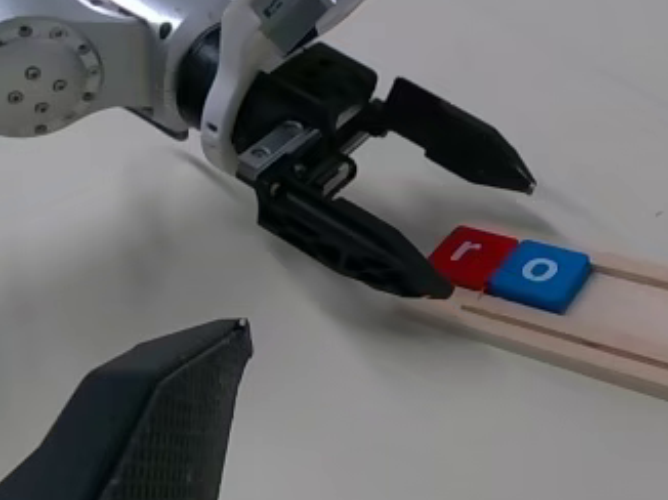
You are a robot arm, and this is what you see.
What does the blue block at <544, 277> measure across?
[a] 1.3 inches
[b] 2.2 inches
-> [a] 1.3 inches
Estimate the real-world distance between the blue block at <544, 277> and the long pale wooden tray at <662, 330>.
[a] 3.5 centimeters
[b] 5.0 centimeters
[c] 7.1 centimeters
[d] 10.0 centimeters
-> [b] 5.0 centimeters
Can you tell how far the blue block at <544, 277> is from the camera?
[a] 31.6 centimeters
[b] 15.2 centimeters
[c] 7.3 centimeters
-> [a] 31.6 centimeters
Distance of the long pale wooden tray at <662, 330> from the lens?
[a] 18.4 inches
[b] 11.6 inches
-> [b] 11.6 inches
